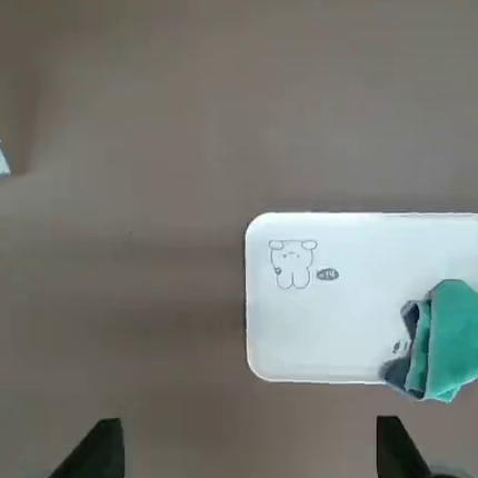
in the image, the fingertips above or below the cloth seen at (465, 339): below
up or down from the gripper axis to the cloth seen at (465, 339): down
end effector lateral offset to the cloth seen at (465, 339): 0.231m to the right
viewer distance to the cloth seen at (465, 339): 0.509m
